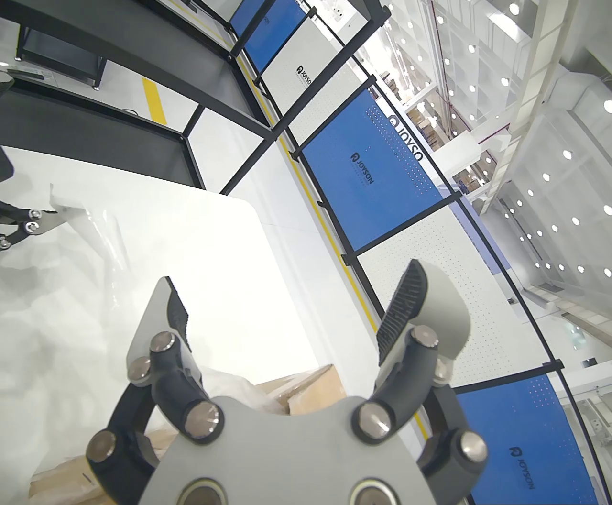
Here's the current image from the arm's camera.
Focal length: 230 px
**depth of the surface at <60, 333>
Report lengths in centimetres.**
24 cm.

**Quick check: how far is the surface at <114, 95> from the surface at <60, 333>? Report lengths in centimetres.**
163 cm.

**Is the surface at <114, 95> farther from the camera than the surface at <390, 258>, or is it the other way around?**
The surface at <390, 258>.

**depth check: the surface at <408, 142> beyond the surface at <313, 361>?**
Yes.

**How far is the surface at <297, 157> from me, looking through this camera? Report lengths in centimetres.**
276 cm.

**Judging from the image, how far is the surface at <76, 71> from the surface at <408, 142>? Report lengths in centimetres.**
237 cm.

